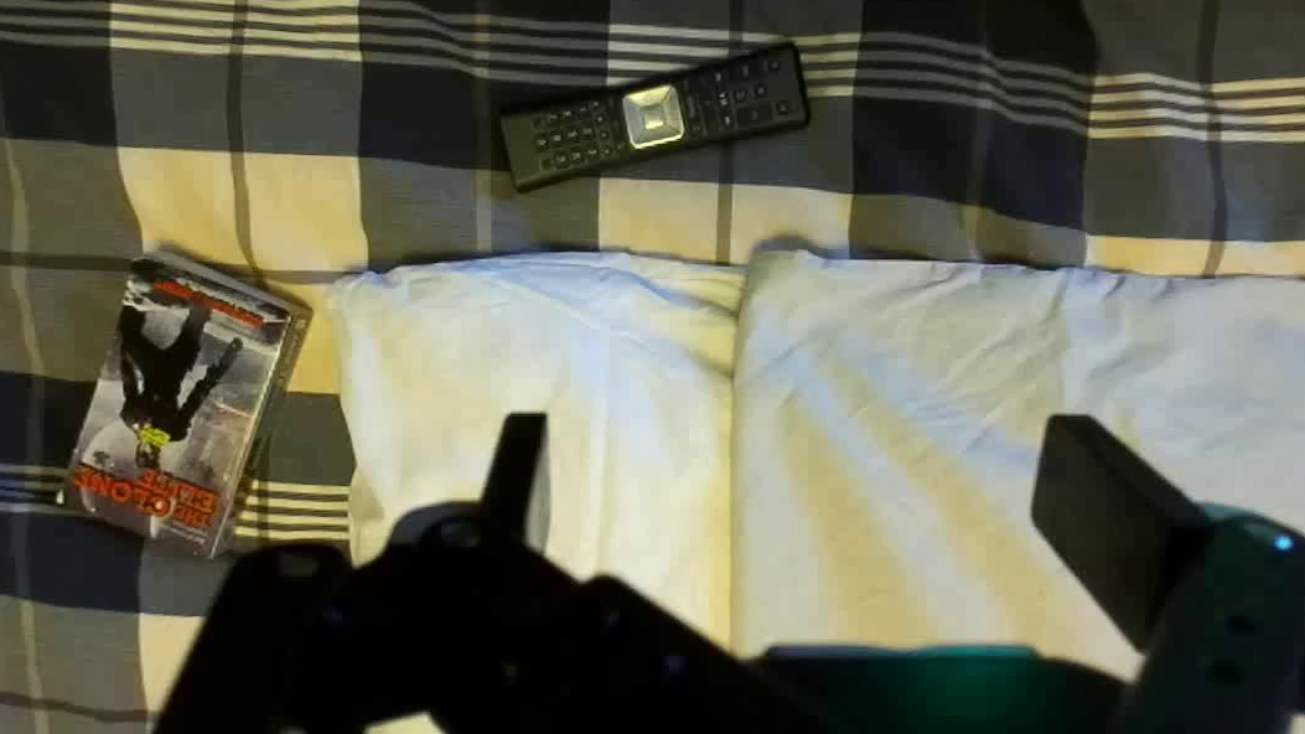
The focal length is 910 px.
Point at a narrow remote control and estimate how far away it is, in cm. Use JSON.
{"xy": [734, 98], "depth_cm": 55.3}
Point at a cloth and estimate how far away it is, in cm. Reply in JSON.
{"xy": [915, 362], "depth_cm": 53.2}
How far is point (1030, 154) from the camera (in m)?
0.552
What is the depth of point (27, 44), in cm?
57.3
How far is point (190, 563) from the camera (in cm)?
59.6
